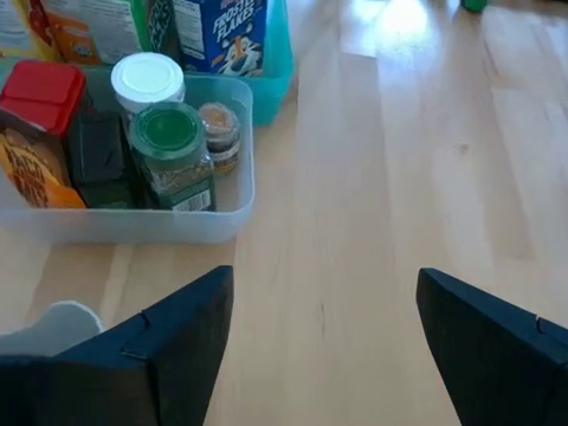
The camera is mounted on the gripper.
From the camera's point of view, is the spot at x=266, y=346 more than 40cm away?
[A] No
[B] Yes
A
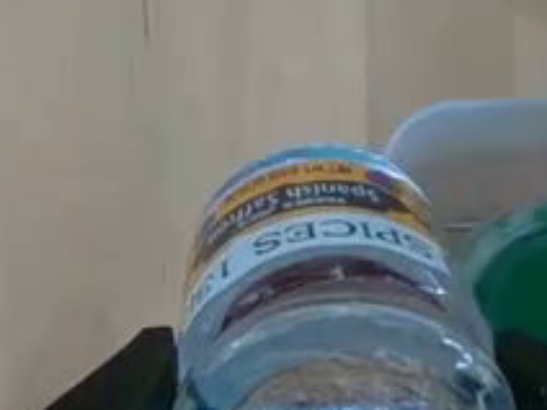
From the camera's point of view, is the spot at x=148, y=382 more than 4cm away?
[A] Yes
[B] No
A
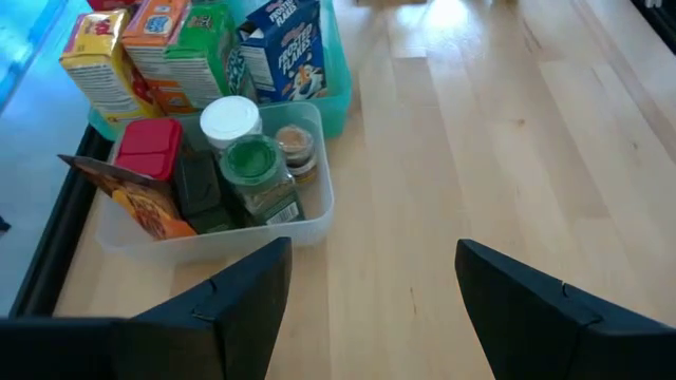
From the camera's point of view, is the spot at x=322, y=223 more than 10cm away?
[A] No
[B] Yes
B
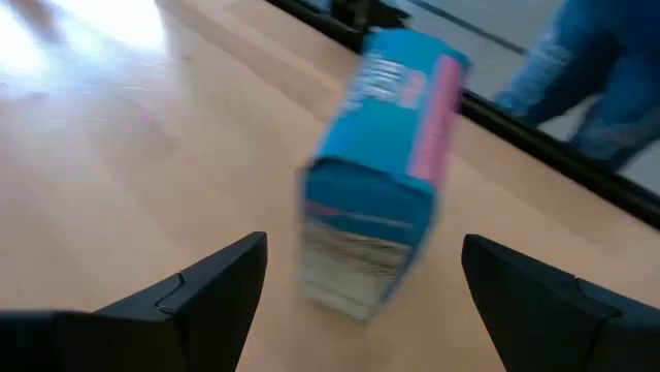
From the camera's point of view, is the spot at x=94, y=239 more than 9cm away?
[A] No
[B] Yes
B
